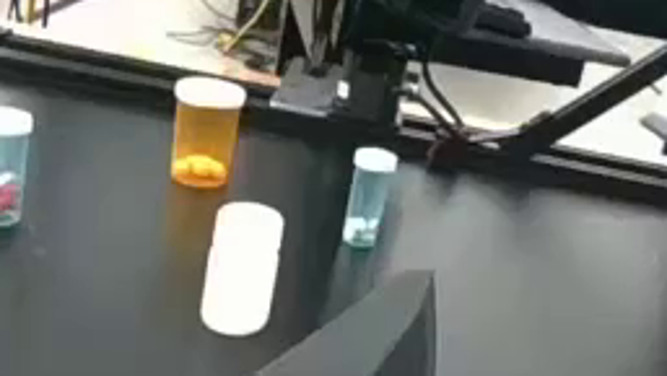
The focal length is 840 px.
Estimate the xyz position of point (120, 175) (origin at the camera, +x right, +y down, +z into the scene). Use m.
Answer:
(-0.120, -0.008, 0.529)

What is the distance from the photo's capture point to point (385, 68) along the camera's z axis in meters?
0.677

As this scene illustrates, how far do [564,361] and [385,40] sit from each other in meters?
0.345

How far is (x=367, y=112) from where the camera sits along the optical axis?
68.1cm

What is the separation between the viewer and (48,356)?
0.377 m

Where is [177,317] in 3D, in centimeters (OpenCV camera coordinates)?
(-6.8, 5.9, 41.0)

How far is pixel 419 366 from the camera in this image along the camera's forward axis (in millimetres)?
92

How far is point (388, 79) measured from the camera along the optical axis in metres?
0.676

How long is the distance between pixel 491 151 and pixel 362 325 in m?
0.582

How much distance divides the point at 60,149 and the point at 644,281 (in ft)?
1.194

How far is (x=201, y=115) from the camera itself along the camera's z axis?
53.3 cm

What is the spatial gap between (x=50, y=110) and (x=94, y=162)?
79 mm

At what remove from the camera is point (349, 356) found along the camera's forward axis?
0.267 feet

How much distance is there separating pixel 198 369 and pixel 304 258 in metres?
0.108

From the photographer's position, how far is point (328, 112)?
661 mm

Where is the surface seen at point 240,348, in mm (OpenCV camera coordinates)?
(-39, 72, 396)

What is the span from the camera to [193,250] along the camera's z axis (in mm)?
466

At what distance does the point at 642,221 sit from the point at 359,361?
548 mm
